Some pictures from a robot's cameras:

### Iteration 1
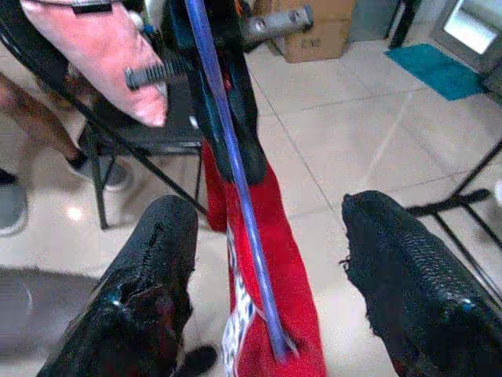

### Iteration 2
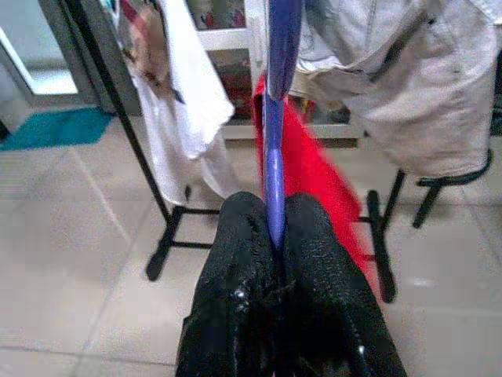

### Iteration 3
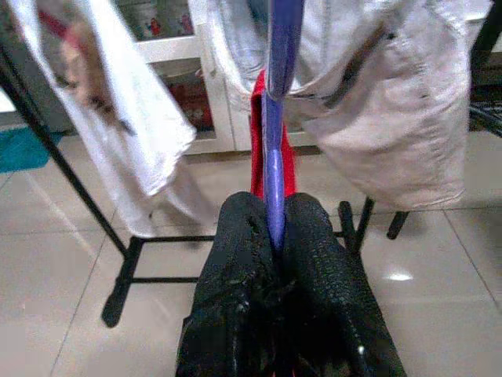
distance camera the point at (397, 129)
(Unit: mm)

It's about 413 mm away.

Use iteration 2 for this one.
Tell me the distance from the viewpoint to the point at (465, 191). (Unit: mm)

1000 mm from the camera.

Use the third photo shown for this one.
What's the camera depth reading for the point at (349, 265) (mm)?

It's about 64 mm away.

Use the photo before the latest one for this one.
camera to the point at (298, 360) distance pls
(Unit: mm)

The point at (298, 360) sits about 61 mm away.

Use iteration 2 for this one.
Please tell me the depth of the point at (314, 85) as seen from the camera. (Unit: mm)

The depth is 575 mm.

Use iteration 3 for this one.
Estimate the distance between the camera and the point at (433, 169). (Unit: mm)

Roughly 441 mm from the viewpoint.

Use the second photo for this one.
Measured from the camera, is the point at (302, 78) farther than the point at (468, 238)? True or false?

False.

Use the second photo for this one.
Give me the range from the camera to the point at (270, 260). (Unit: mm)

Close to 68 mm.

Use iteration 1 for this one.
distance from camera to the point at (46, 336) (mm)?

About 312 mm.

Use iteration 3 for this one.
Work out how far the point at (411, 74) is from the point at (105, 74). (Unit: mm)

That's roughly 371 mm.

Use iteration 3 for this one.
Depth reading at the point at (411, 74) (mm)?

Approximately 367 mm.

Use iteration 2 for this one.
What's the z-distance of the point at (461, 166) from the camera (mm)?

Depth: 531 mm.

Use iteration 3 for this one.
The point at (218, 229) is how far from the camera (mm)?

Depth: 77 mm.

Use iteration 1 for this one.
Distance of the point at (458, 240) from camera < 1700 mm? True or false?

True.

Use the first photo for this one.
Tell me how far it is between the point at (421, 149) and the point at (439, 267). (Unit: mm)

Roughly 1380 mm in a straight line.

